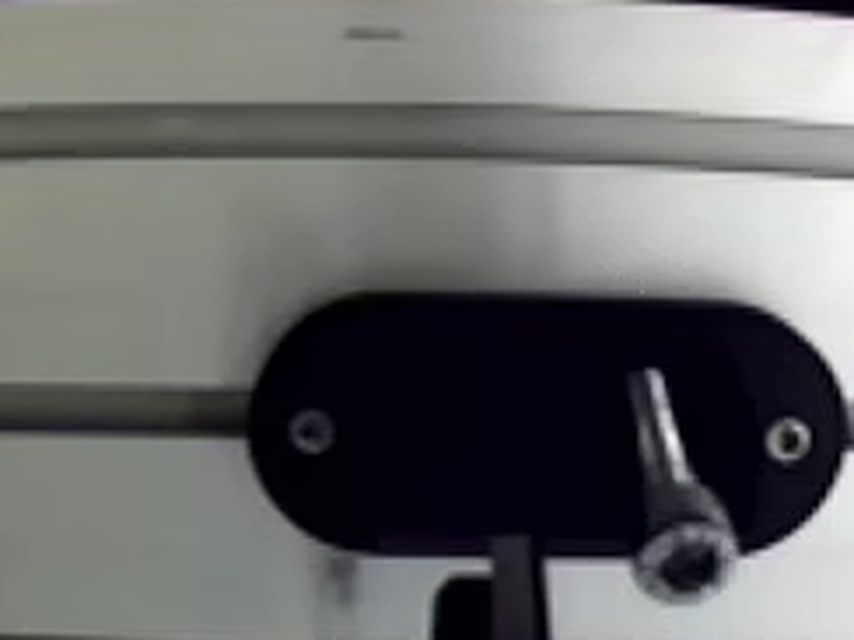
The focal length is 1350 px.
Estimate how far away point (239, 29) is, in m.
0.217
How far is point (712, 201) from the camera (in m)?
0.229
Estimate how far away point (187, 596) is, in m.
0.247
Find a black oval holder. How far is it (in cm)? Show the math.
Pixel: (551, 424)
Opposite edges: (246, 424), (845, 424)
Size in pixels = 845 - 246 = 599 px
Physical size ~ 10.4 cm
Depth = focal length * physical size / size in pixels = 1350 * 10.4 / 599 = 23.4 cm
